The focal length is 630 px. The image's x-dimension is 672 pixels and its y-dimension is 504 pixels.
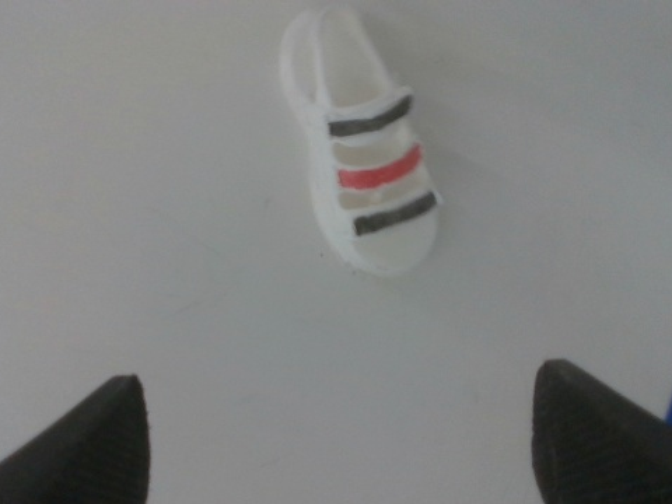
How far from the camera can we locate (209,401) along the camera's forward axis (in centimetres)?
29.9

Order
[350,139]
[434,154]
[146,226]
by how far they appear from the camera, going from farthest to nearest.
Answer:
1. [434,154]
2. [146,226]
3. [350,139]

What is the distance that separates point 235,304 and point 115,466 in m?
0.206

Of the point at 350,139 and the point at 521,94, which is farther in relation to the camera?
the point at 521,94

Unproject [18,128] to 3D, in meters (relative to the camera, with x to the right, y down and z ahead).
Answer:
(-0.147, -0.057, 0.294)

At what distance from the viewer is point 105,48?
12.05 inches

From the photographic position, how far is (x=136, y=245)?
11.78 inches

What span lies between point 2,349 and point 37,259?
43 millimetres

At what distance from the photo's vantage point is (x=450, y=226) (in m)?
0.328

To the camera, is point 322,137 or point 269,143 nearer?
point 322,137

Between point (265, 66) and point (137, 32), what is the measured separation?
0.063 m

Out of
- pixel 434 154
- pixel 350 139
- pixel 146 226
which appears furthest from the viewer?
pixel 434 154

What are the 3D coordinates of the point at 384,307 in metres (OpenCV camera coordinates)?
(0.024, 0.028, 0.318)

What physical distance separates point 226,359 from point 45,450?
0.709ft

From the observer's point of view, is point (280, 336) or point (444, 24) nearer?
point (280, 336)

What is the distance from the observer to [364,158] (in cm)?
28.0

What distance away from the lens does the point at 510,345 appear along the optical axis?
327mm

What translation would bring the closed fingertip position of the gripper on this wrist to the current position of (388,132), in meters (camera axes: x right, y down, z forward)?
(0.019, -0.081, 0.154)

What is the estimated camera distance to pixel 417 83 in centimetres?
32.7

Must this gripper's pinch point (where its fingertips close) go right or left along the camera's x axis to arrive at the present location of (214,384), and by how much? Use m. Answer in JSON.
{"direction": "left", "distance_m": 0.061}

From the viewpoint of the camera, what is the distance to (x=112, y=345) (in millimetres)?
293

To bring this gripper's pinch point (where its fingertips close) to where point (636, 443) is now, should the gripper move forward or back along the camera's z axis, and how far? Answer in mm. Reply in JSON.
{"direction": "back", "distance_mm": 34}

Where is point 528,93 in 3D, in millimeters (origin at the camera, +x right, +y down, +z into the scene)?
(103, -85, 341)

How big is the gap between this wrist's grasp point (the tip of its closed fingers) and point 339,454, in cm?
20.1

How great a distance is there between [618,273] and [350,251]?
5.90 inches

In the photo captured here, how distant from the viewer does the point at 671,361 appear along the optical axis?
0.340 metres

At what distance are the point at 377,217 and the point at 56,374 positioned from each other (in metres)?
0.162
